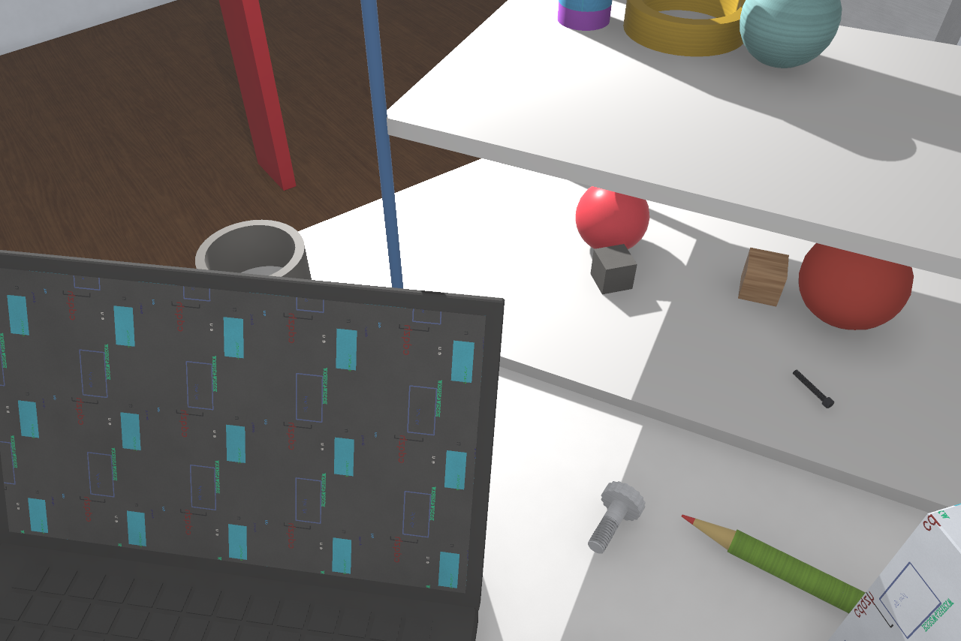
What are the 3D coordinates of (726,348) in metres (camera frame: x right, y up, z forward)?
(0.201, -0.023, 0.613)

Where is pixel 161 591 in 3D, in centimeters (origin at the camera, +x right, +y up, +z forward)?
(-19.7, -16.8, 46.5)

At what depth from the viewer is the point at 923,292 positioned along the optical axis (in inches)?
26.09

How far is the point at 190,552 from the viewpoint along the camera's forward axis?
472 millimetres

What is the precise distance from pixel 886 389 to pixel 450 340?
374 mm

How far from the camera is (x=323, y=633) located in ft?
1.466

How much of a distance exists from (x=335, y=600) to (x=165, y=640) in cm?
10.0

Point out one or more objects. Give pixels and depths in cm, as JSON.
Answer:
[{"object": "ball", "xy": [611, 218], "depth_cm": 65.3}, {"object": "bolt", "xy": [824, 399], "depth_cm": 56.6}]

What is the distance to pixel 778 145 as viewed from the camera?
474mm

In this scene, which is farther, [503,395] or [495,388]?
[503,395]

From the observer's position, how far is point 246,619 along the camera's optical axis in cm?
45.2

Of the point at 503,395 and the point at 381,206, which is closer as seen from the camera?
the point at 503,395

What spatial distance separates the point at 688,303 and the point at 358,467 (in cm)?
34.3

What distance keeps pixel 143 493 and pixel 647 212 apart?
1.504 ft

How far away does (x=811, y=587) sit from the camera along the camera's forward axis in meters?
0.468

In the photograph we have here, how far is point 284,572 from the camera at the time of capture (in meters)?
0.468

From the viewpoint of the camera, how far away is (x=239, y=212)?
2.267 m
